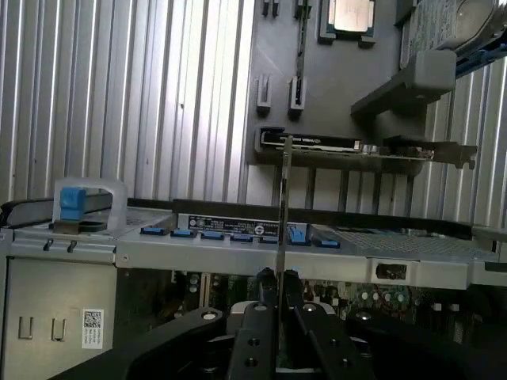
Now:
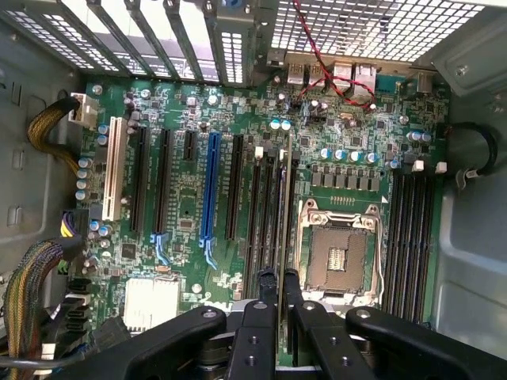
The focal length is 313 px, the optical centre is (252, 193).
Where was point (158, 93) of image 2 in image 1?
hidden
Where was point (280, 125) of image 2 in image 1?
hidden
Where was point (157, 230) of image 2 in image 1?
hidden
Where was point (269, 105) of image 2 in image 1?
hidden
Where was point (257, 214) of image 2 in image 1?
hidden
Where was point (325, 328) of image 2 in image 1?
on the gripper
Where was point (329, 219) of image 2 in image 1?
hidden
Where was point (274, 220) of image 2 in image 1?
hidden
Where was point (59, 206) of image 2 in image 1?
hidden
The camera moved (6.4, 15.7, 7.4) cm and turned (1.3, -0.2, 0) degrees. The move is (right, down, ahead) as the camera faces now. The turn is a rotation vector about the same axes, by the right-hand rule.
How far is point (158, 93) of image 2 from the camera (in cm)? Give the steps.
Match in image 1: hidden, so can't triangulate
Depth by eye ≈ 27.2 cm
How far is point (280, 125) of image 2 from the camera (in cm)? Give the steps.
Match in image 1: hidden, so can't triangulate
Depth by eye ≈ 27.0 cm
